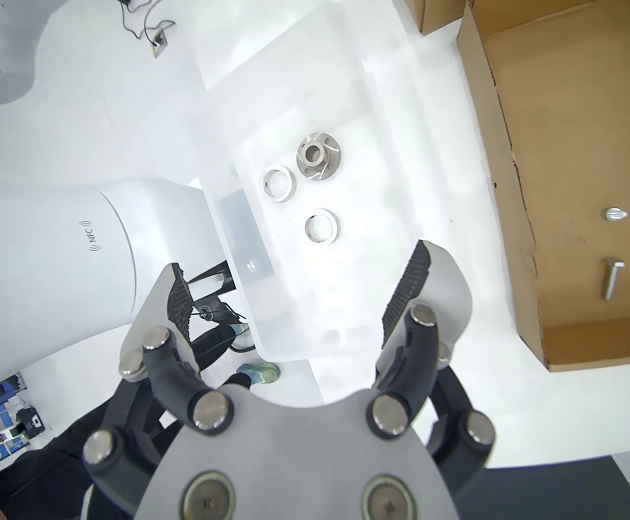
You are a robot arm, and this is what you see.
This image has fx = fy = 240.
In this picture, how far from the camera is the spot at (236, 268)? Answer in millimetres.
261 mm

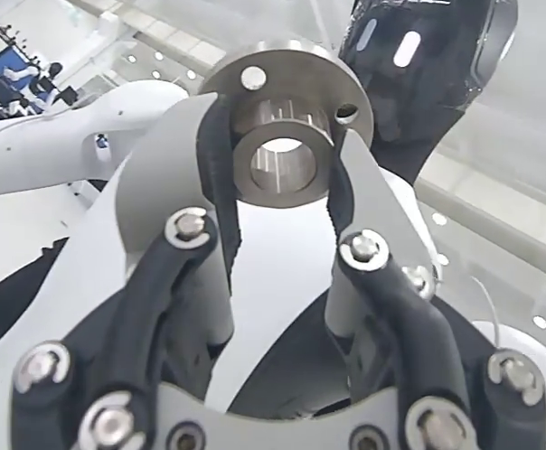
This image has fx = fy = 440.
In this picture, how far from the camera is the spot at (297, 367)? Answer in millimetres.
327 mm

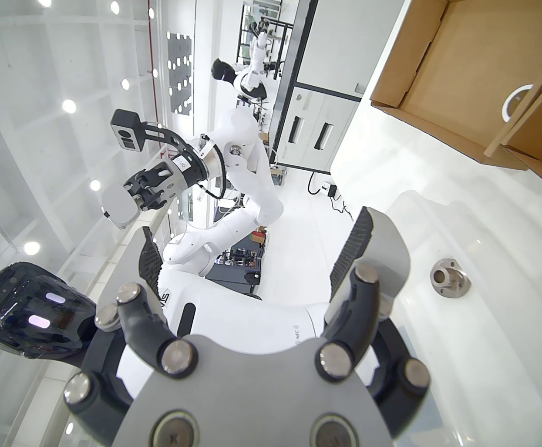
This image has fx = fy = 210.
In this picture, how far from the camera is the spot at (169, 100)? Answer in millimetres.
6085 mm

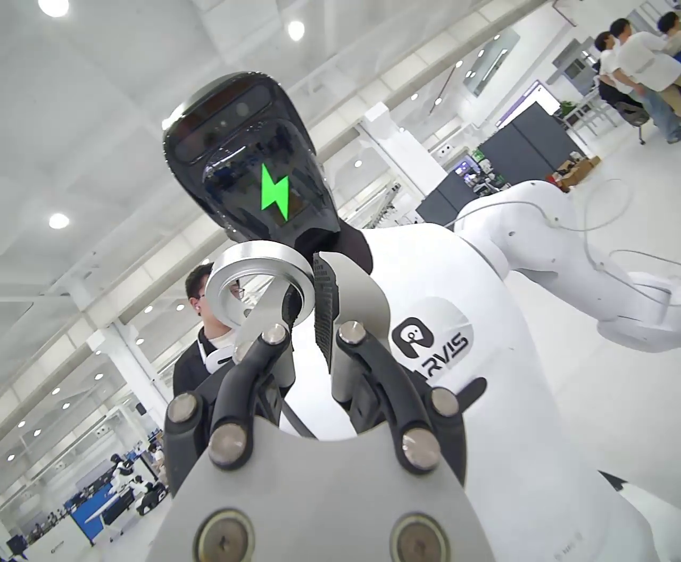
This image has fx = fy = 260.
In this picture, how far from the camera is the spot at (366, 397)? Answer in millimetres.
79 mm

